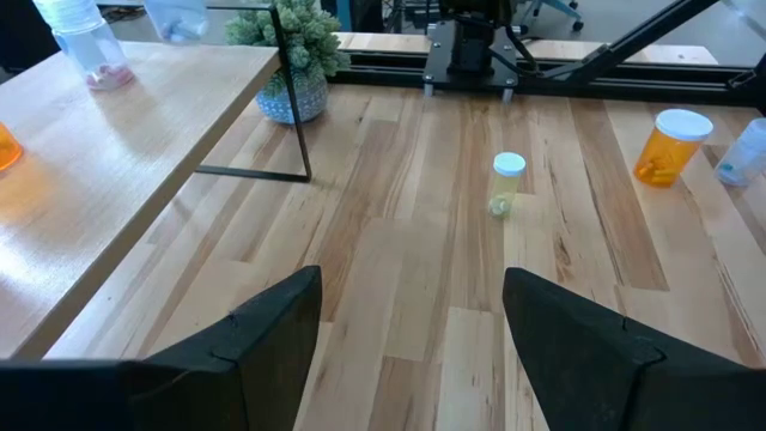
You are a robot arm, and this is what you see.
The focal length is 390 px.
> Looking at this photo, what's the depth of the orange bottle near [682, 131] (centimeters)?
35.1 centimeters.
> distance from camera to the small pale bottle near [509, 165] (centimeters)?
33.4 centimeters.
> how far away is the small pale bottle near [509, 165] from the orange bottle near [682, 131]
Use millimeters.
170 millimeters.
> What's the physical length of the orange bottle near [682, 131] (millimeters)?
74 millimeters.
